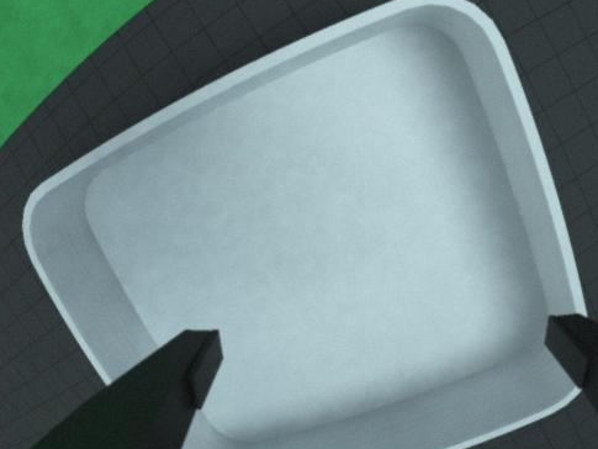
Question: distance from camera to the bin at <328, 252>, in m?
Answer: The depth is 0.251 m.

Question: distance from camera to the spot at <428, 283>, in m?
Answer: The depth is 0.249 m.

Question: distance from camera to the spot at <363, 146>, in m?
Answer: The depth is 0.231 m.

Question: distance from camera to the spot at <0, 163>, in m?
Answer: The depth is 0.268 m.

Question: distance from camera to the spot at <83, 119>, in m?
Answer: The depth is 0.251 m.

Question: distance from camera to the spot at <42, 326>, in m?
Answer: The depth is 0.301 m.

